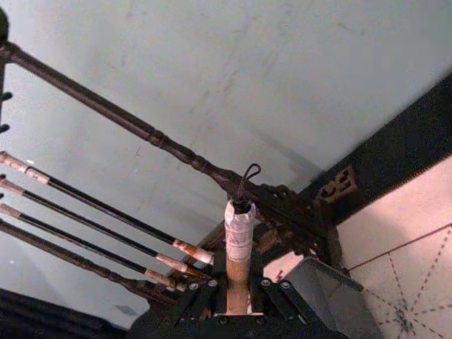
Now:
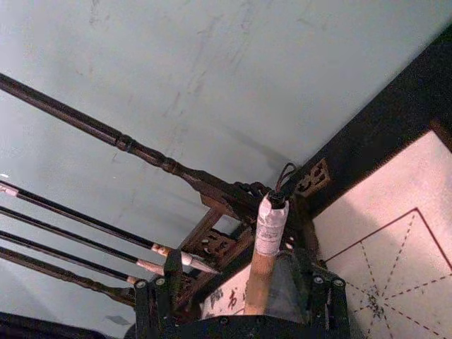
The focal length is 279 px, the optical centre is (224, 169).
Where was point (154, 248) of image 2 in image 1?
[175, 244]
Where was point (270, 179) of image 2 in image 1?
[292, 182]
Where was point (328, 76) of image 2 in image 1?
[362, 82]
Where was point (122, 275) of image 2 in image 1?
[140, 267]
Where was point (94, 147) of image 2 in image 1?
[119, 139]
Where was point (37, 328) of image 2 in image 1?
[48, 310]
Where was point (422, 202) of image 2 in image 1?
out of view
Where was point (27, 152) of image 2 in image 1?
[54, 141]
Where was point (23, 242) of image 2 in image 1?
[47, 228]
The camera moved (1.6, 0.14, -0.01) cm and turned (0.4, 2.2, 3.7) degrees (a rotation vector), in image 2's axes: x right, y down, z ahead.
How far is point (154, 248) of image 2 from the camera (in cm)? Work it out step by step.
Same point in image 1: (175, 244)
Lens distortion: small
Corrected for the turn = (175, 244) rotated by (-0.4, -2.2, -3.7) degrees = (169, 250)
Disparity in x = 169 - 154 = 15 px
Pixels from centre = 169 - 224 = -55 px
Depth = (focal length × move right - pixels from centre × move ahead) / disparity = (279 × 1.6 - (-55) × (-0.01)) / 15 = (446.4 - 0.55) / 15 = 445.85 / 15 = 29.7 cm
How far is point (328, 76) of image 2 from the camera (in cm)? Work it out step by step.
Same point in image 1: (362, 82)
Lens distortion: small
Corrected for the turn = (362, 82) rotated by (-0.4, -2.2, -3.7) degrees = (343, 77)
Disparity in x = 343 - 328 = 15 px
Pixels from centre = 343 - 224 = 119 px
Depth = (focal length × move right - pixels from centre × move ahead) / disparity = (279 × 1.6 - 119 × (-0.01)) / 15 = (446.4 - (-1.19)) / 15 = 447.59 / 15 = 29.8 cm
